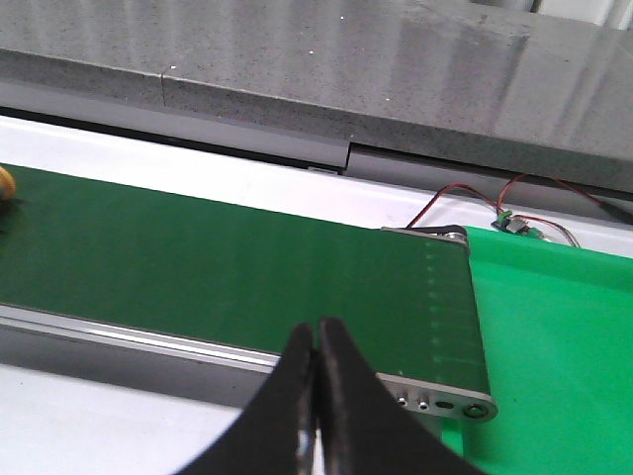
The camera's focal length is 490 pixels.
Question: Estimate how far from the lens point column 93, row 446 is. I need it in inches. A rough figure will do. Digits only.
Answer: 13

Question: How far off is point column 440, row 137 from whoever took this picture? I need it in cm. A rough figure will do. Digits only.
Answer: 54

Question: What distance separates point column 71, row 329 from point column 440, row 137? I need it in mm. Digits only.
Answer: 409

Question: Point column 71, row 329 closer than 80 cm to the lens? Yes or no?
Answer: Yes

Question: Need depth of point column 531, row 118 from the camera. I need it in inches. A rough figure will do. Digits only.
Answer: 23

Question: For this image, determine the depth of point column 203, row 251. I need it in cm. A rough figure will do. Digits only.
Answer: 38

